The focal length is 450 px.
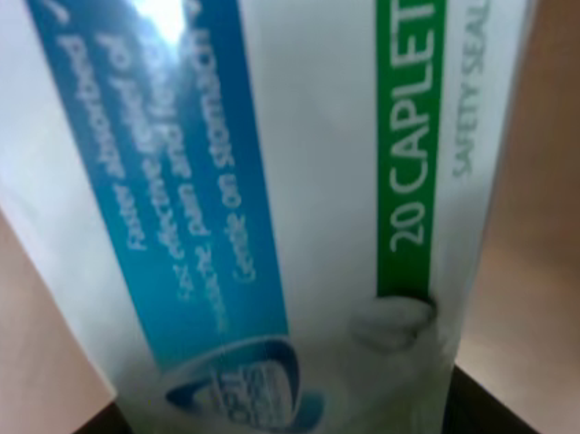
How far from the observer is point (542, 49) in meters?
0.198

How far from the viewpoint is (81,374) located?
233mm

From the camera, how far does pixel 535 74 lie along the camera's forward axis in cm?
20.0

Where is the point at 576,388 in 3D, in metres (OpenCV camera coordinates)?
(0.160, 0.096, 0.241)

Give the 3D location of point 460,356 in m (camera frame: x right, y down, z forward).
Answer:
(0.091, 0.075, 0.234)

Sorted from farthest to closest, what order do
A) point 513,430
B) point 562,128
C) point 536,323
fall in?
point 536,323 > point 562,128 > point 513,430

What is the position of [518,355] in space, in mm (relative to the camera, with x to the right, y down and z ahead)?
(124, 75, 235)

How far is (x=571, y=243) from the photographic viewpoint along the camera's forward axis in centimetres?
22.0

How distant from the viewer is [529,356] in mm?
235

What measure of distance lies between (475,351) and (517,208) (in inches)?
3.12

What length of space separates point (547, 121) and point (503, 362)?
12.8 cm

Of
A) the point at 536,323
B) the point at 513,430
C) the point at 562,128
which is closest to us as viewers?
the point at 513,430

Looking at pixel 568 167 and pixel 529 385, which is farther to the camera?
pixel 529 385

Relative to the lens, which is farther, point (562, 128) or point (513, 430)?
point (562, 128)

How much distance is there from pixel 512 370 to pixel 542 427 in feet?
0.145

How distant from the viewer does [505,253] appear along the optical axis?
221 mm

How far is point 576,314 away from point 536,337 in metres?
0.024

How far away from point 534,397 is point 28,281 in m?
0.273

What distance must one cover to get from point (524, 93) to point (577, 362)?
15.0 centimetres

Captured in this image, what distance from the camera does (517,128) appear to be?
0.206 meters

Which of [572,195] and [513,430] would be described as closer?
[513,430]

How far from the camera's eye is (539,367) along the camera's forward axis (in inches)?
9.33

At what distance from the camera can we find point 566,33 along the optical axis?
19.6 cm
